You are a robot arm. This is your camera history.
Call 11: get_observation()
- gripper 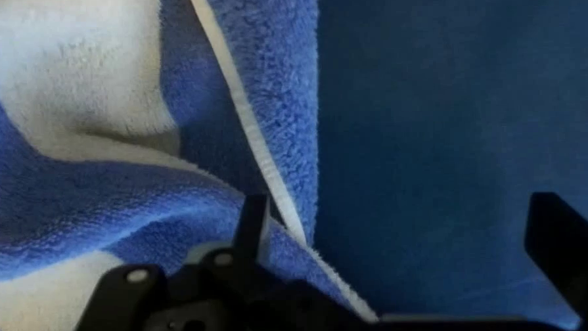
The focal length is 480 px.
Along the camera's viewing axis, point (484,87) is 21 cm out.
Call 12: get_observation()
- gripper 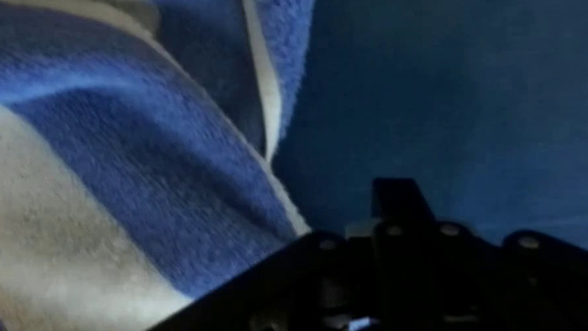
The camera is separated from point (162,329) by 9 cm.
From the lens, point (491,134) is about 21 cm away.
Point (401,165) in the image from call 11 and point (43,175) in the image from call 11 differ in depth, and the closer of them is point (43,175) in the image from call 11.
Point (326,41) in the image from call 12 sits 20 cm from the camera.
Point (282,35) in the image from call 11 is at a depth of 18 cm.
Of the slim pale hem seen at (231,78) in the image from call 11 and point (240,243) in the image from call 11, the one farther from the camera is the slim pale hem seen at (231,78) in the image from call 11.
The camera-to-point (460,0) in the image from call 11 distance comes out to 20 cm.
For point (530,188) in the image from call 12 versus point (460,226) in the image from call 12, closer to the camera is point (460,226) in the image from call 12.
